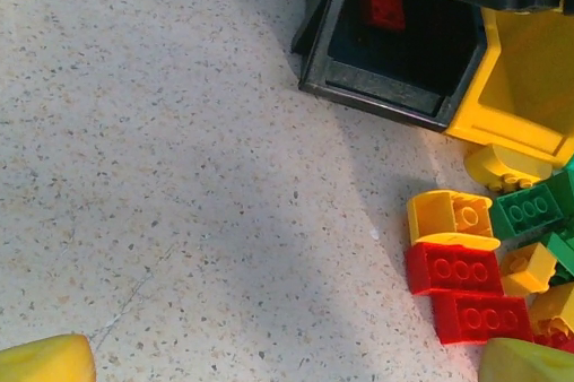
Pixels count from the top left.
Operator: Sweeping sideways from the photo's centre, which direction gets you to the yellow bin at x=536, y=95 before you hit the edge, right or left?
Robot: right
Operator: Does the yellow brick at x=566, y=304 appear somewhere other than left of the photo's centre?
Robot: yes
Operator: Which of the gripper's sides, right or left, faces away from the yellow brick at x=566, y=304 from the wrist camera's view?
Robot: left
